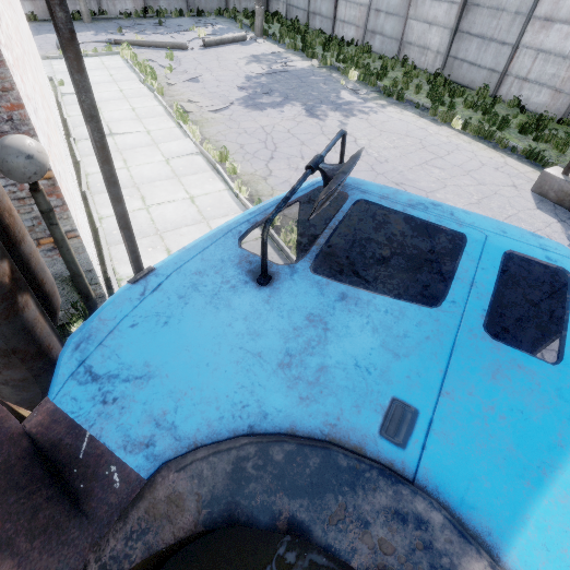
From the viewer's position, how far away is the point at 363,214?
9.24ft

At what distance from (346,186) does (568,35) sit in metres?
15.3

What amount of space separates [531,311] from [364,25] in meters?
21.9

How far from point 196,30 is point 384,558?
25.6 m

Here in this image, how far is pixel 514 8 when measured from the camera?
1275 cm

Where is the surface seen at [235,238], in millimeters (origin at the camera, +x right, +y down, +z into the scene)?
(-304, -287, 2093)

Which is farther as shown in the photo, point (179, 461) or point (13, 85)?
point (13, 85)

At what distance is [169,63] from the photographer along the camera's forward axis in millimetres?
14017

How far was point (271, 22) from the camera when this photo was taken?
22.6m

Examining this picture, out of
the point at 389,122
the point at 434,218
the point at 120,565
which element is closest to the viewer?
the point at 120,565

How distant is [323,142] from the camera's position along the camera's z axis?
10460 millimetres

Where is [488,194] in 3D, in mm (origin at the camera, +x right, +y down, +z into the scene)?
(5154, -2317, 8929)

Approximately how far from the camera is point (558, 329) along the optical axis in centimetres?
230

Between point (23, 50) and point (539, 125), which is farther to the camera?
point (539, 125)

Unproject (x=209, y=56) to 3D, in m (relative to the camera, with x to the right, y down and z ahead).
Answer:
(-3.73, -11.21, 16.42)

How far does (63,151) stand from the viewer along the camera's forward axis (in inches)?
272

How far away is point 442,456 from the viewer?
1417 mm

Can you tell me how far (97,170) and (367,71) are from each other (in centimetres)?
1288

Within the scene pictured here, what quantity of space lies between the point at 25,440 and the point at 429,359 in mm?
1786

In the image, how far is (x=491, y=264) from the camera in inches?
77.3

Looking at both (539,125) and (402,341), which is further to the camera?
(539,125)

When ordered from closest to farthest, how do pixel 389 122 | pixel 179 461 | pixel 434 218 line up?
pixel 179 461 → pixel 434 218 → pixel 389 122

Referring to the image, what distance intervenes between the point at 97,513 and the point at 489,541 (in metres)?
1.40
